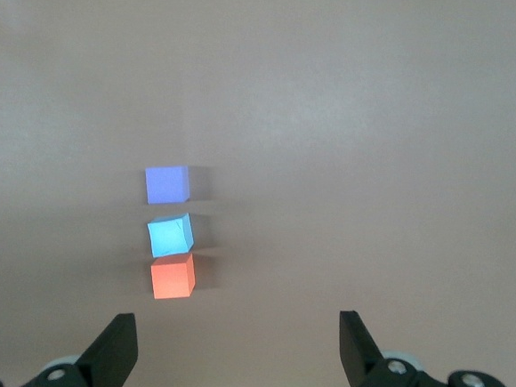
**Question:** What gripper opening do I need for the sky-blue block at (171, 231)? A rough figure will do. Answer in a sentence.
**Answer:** That'd be about 71 mm.

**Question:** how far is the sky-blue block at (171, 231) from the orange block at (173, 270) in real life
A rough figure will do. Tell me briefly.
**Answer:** Close to 69 mm.

